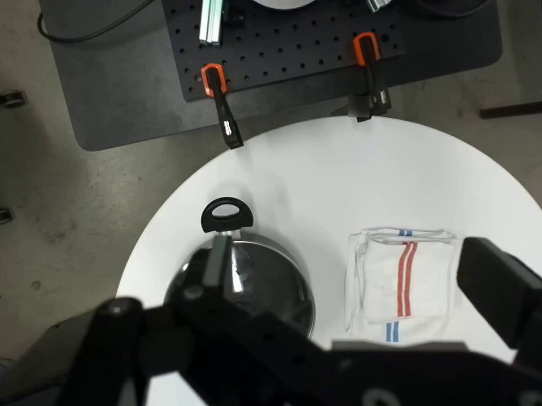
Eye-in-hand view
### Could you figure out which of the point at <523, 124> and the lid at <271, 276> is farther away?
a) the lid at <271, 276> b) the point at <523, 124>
b) the point at <523, 124>

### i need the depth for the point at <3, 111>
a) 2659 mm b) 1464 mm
b) 1464 mm

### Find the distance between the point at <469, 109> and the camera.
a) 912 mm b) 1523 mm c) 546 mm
b) 1523 mm

